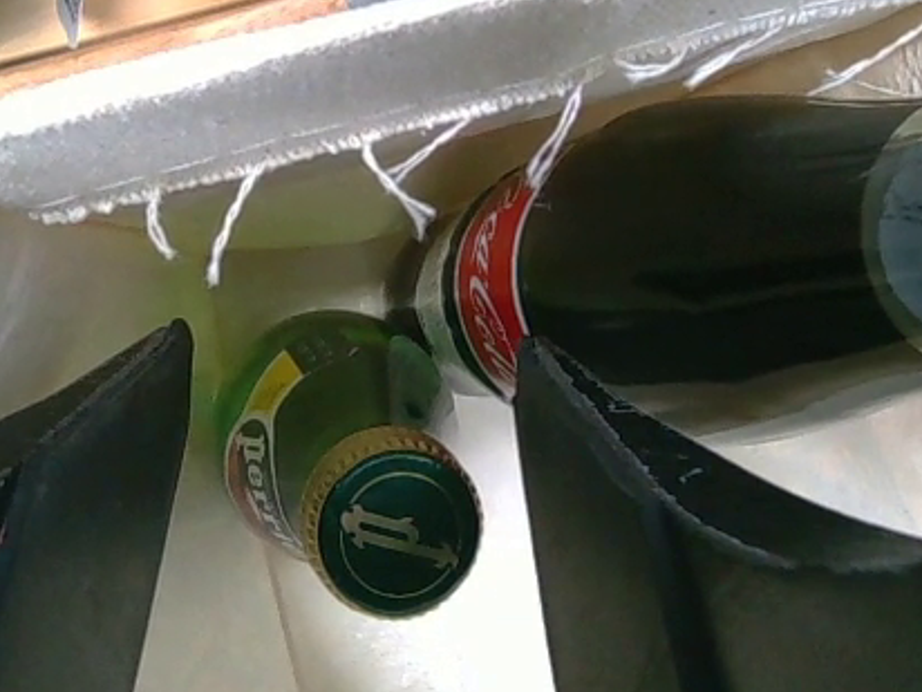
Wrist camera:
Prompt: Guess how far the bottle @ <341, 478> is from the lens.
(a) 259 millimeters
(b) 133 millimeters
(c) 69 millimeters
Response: (b)

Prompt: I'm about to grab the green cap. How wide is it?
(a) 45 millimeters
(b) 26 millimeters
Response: (b)

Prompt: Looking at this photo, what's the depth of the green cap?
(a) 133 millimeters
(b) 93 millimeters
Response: (a)

